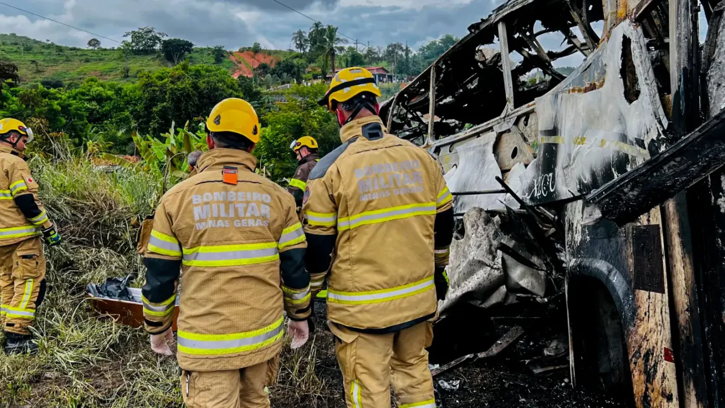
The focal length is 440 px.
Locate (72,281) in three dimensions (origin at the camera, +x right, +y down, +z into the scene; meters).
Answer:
(-2.95, 0.79, 4.45)

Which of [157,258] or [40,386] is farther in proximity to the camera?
[40,386]

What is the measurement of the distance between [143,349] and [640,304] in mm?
3360

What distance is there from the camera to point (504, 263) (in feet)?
9.21

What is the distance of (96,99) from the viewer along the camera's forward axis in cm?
3225

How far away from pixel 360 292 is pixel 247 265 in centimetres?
49

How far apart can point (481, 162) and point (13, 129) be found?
3.87 m

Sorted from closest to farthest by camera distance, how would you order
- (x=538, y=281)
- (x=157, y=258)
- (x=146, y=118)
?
(x=157, y=258)
(x=538, y=281)
(x=146, y=118)

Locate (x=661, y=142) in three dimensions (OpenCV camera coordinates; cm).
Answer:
(98, -20, 143)

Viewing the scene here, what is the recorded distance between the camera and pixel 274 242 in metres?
1.85

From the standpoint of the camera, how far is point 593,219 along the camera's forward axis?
1.23m

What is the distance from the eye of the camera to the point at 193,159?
338 centimetres

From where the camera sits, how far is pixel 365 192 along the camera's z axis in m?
1.87

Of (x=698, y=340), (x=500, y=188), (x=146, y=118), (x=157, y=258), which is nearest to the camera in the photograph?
(x=698, y=340)

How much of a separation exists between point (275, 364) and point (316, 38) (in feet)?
175

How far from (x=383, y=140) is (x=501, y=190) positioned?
1.40 m

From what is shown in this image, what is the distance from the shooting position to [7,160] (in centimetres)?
337

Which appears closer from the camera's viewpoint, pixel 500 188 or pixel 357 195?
pixel 357 195

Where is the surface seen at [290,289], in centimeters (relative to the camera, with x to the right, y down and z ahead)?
(-32, 38, 197)

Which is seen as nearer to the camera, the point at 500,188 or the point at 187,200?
the point at 187,200

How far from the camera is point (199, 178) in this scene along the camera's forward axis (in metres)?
1.79

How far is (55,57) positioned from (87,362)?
9243 cm

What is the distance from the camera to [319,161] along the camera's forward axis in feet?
6.59
